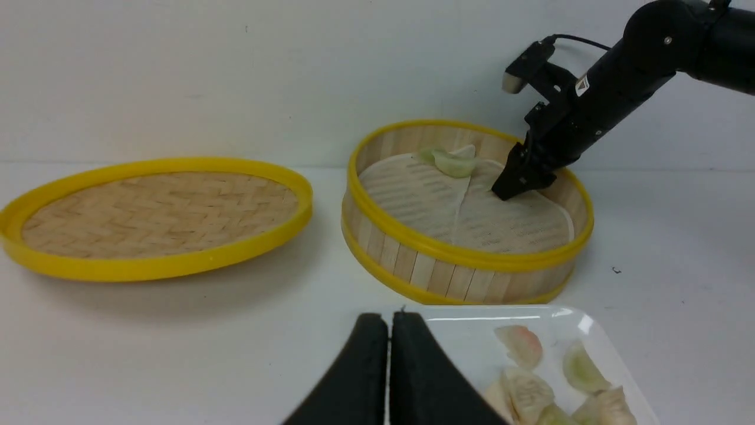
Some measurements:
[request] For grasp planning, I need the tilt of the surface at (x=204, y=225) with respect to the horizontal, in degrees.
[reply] Around 20°.
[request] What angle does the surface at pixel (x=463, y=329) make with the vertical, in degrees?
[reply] Around 71°.
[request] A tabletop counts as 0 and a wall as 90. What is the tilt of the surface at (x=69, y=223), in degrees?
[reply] Around 15°.
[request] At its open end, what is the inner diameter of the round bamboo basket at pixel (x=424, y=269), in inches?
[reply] Around 9.7 in.
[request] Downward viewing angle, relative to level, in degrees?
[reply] Around 35°.
